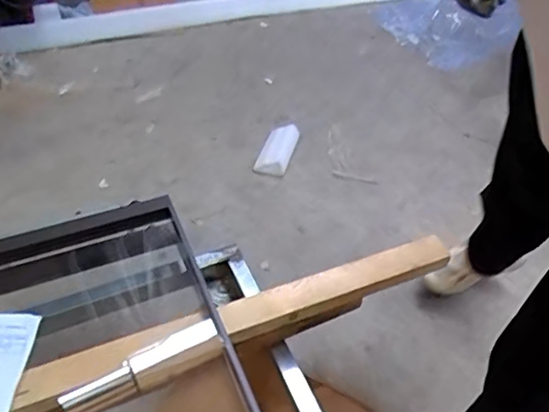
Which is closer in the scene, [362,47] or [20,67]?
[20,67]

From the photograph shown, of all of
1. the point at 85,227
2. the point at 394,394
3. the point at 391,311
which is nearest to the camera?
the point at 85,227

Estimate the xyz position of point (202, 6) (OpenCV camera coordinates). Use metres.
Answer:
(-0.302, -0.836, 2.355)

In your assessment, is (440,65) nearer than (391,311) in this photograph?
No

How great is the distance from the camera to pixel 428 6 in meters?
2.400

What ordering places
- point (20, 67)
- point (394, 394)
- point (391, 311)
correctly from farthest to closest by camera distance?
1. point (20, 67)
2. point (391, 311)
3. point (394, 394)

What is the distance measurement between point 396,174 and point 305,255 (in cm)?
44.3

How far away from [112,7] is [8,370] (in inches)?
73.33

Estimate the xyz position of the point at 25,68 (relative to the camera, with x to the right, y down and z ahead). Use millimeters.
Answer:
(-835, -462, 1910)

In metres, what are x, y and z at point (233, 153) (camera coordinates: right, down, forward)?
(-0.124, -0.159, 1.708)

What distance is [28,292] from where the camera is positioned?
1059mm

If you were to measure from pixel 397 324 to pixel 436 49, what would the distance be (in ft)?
4.397

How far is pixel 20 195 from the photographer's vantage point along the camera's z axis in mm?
1478

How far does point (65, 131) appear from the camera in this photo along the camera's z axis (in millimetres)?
1708

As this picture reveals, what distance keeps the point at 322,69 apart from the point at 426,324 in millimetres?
1129

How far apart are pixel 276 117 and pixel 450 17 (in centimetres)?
102.3

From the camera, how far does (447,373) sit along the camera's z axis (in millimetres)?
1216

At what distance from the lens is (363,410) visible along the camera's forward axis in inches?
44.22

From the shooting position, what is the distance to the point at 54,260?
1.080 meters

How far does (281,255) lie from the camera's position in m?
1.429

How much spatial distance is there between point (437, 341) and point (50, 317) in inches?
32.43

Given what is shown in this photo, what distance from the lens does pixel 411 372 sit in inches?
48.17

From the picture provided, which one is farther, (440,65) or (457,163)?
(440,65)
